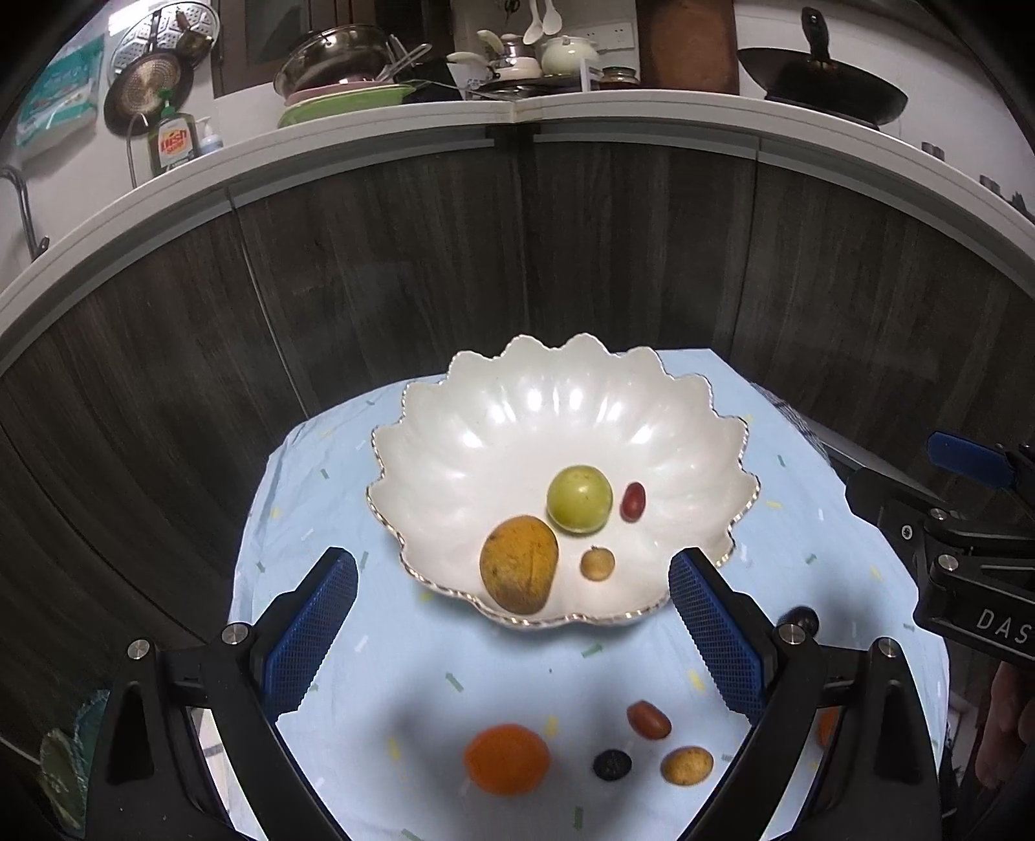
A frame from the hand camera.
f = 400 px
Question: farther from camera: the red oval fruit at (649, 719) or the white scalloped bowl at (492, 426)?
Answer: The white scalloped bowl sits farther back.

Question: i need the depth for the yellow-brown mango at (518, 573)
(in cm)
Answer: Close to 22.1 cm.

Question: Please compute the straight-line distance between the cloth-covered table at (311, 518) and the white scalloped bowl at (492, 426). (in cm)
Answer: Close to 18.6 cm.

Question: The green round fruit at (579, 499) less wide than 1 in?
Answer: nope

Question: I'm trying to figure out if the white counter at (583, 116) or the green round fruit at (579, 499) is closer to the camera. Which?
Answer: The green round fruit, I think.

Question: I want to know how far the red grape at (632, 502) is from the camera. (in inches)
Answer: Estimated at 11.2 in.

